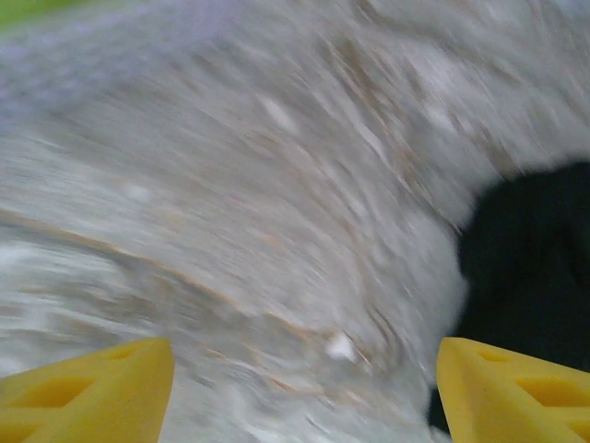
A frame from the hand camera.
Is the spot at pixel <286, 97> more distant from the camera than 7 inches?
Answer:
Yes.
depth from camera for the bare marble tabletop at <277, 185>
Round it. Don't use digits.
Answer:
Ten inches.
